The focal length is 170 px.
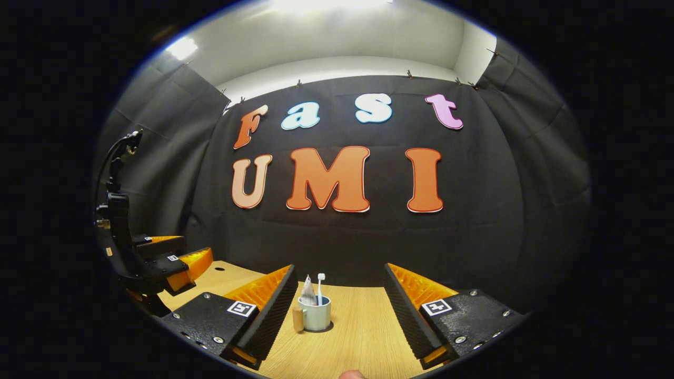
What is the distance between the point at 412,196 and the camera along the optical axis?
0.629 meters

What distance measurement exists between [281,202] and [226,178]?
49.5cm

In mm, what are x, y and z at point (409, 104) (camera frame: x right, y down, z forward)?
(367, -546, 697)

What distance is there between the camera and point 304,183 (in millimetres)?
730

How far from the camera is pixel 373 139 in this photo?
703 mm

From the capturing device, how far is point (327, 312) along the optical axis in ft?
0.963

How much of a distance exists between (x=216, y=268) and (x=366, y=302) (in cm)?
73.9

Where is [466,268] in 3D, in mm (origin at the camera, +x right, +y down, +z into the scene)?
(579, 376, 528)

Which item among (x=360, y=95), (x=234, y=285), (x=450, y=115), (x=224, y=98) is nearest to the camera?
(x=234, y=285)

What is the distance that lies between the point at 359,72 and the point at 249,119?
846 mm

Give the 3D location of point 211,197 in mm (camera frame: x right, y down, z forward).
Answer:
(-809, 8, 820)

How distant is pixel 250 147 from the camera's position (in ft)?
2.797

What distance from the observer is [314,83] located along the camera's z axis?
86.4cm

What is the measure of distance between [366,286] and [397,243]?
0.844 feet

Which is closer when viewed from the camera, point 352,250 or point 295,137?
point 352,250

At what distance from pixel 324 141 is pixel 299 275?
0.723 m

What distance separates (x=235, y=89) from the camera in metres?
0.896

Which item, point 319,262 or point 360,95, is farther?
point 360,95

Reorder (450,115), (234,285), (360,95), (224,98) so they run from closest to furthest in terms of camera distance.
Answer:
(234,285), (450,115), (360,95), (224,98)

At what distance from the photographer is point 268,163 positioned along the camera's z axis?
31.24 inches

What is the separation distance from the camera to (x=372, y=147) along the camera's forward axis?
0.698 m

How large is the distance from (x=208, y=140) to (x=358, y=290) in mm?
1371

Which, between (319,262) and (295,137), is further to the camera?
(295,137)
